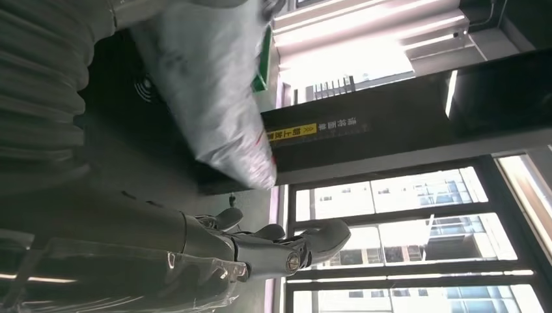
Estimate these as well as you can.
[request] I want to know how far the spot at 118,184 is from the camera. I need it in cm. A rough figure will do. Write numbers in words.
[reply] thirty-three centimetres
[request] the depth at the spot at 88,157? I need it in cm. A rough figure will do. Write numbers in words.
[reply] thirty centimetres
[request] How far off is the spot at 273,156 from whoever took this picture? I need it in cm. A rough figure will do. Write numbers in words.
[reply] forty-seven centimetres
[request] Let me check the distance from the spot at 118,184 to the spot at 88,157. I need it in cm. A rough figure will do. Write numbers in words.
[reply] five centimetres
